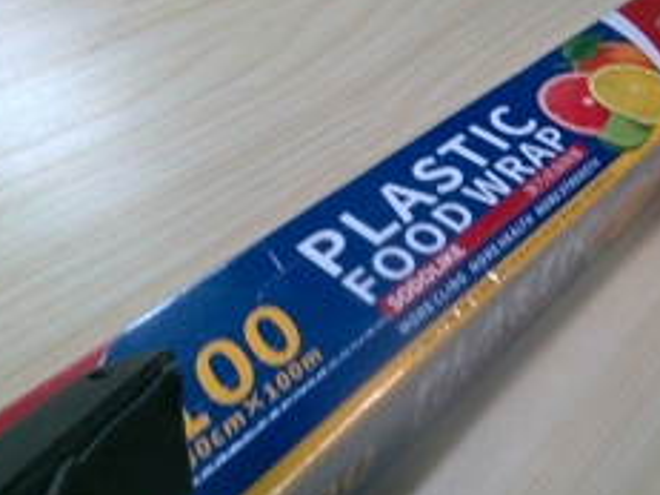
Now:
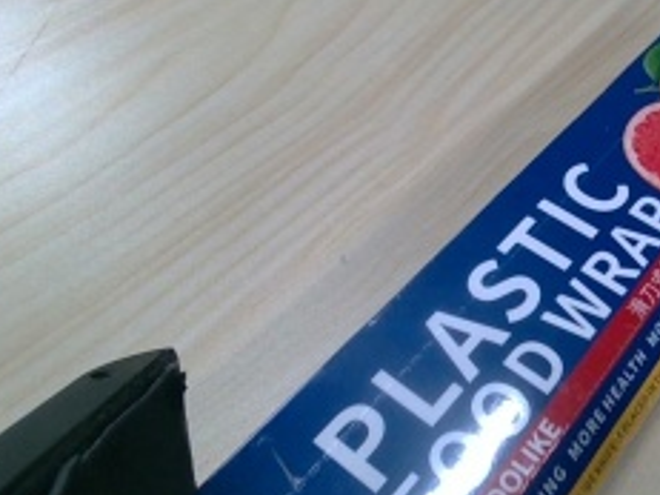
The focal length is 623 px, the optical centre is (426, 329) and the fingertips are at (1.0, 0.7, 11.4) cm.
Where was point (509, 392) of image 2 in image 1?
[433, 230]
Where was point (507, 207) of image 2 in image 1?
[447, 129]
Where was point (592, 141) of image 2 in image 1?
[516, 93]
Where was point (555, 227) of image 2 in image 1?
[479, 141]
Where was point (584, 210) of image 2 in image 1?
[501, 133]
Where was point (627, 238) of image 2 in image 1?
[530, 151]
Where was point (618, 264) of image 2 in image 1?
[521, 165]
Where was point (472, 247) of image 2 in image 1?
[419, 150]
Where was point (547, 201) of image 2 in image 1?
[476, 126]
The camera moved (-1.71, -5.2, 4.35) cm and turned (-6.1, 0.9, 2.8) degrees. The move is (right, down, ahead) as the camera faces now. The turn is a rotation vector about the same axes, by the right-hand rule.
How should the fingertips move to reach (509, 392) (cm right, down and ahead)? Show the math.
Same point in image 1: (433, 230)
Lens distortion: small
Without the rotation = (433, 230) rotated by (6.1, -0.9, -2.8) degrees = (417, 161)
Parallax in y = 161 - 392 = -231 px
Pixels from centre = 161 - 329 = -168 px
Depth = (focal length * move down - pixels from centre * move ahead) / parallax = (623 * (-5.2) - (-168) * 4.35) / (-231) = (-3239.6 - (-730.8)) / (-231) = -2508.8 / (-231) = 10.9 cm
Right of the camera = (x - centre x) * depth / focal length = (509 - 426) * 10.9 / 623 = 1.5 cm
Down from the camera = (y - centre y) * depth / focal length = (392 - 329) * 10.9 / 623 = 1.1 cm
Offset = (right, down, depth) - fingertips = (1.5, 1.1, 10.9) - (1.0, 0.7, 11.4) = (0.5, 0.4, -0.5) cm
Between the fingers? yes
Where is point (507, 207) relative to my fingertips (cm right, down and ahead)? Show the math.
Same point in image 1: (447, 129)
Lens distortion: small
Without the rotation = (447, 129) rotated by (6.1, -0.9, -2.8) degrees = (426, 52)
Parallax in y = 52 - 207 = -155 px
Pixels from centre = 52 - 329 = -277 px
Depth = (focal length * move down - pixels from centre * move ahead) / parallax = (623 * (-5.2) - (-277) * 4.35) / (-155) = (-3239.6 - (-1204.95)) / (-155) = -2034.65 / (-155) = 13.1 cm
Right of the camera = (x - centre x) * depth / focal length = (507 - 426) * 13.1 / 623 = 1.7 cm
Down from the camera = (y - centre y) * depth / focal length = (207 - 329) * 13.1 / 623 = -2.6 cm
Offset = (right, down, depth) - fingertips = (1.7, -2.6, 13.1) - (1.0, 0.7, 11.4) = (0.7, -3.3, 1.7) cm
Between the fingers? no
